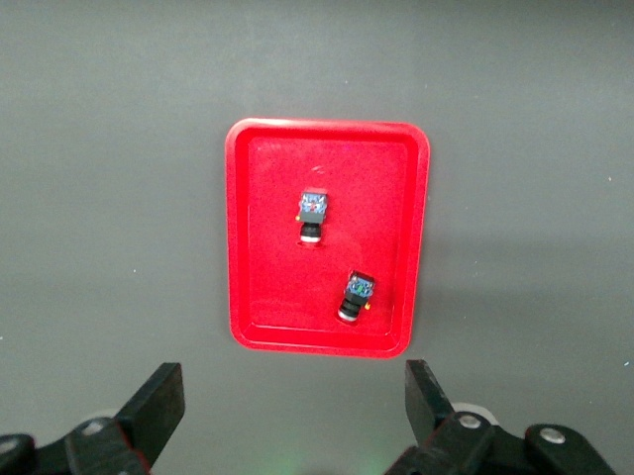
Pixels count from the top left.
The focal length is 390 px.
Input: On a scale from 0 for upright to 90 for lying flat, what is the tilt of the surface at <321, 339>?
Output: 30°
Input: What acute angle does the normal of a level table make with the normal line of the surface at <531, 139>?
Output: 0°
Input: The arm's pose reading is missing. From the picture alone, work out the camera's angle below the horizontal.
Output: 76°
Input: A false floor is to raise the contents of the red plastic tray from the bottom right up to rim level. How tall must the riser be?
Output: 2.3 cm
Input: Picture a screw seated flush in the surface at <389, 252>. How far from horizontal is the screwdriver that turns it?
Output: 90°
